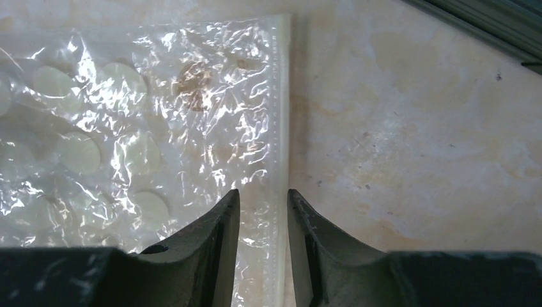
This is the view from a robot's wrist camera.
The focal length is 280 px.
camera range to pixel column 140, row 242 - 198 millimeters
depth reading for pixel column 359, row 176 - 161 millimeters
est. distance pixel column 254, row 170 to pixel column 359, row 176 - 62 millimeters
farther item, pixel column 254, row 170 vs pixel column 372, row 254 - pixel column 254, row 170
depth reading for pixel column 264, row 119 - 157 millimeters
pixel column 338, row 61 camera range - 142 millimeters
